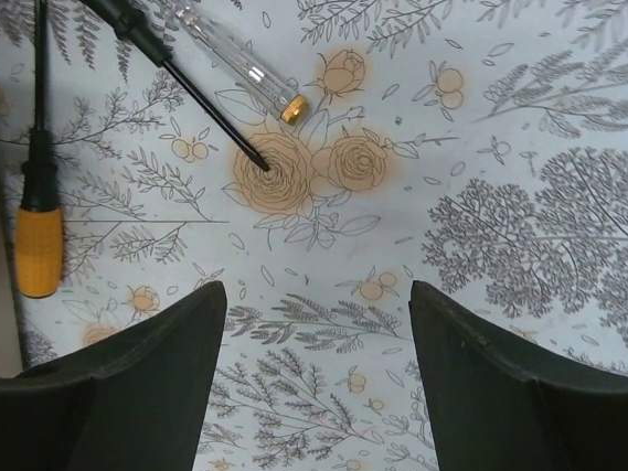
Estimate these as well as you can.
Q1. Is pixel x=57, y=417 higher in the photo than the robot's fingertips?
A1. no

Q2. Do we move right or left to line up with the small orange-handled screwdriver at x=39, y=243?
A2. left

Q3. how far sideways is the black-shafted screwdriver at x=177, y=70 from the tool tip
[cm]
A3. 6.4 left

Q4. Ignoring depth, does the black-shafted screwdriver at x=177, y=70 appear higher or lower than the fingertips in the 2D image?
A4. higher

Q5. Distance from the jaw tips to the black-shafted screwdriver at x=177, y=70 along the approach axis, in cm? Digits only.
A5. 10.1

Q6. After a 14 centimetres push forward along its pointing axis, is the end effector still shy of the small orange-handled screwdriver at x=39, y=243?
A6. no

